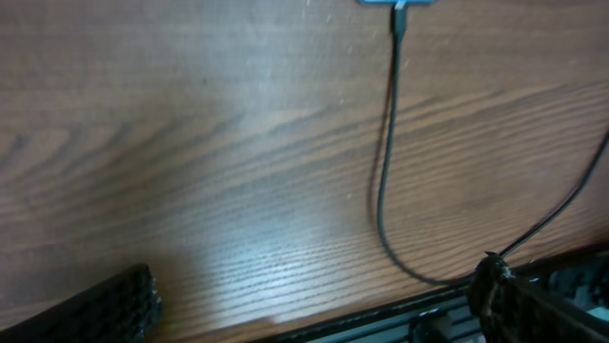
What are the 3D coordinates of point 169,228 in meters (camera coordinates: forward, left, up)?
(0.239, 0.105, -0.043)

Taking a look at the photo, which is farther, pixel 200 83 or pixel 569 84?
pixel 569 84

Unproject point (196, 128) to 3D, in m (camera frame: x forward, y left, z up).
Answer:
(0.228, 0.080, 0.033)

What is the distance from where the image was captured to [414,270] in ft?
1.032

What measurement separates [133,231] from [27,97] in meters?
0.110

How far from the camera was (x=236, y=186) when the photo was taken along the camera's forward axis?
24.6 centimetres

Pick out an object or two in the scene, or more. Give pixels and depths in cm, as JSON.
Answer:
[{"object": "black rail", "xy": [447, 314], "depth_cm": 31.9}]

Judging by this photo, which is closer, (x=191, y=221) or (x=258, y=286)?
(x=191, y=221)

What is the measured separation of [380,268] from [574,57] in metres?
0.293

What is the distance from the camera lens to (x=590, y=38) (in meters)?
0.314

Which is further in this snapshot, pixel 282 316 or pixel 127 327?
pixel 282 316

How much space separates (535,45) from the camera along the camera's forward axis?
29.6cm

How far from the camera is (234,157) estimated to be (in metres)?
0.240

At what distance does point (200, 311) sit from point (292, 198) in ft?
0.406

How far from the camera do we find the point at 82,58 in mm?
199

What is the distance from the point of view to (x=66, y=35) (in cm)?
19.4

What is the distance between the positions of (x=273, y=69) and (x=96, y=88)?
0.397 feet

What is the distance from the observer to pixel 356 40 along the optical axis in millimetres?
246
